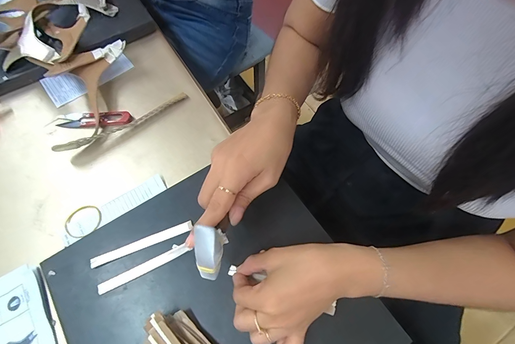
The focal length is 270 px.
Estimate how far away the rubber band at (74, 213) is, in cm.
36.3
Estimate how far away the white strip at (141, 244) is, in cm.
32.8
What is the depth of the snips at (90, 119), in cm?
43.4
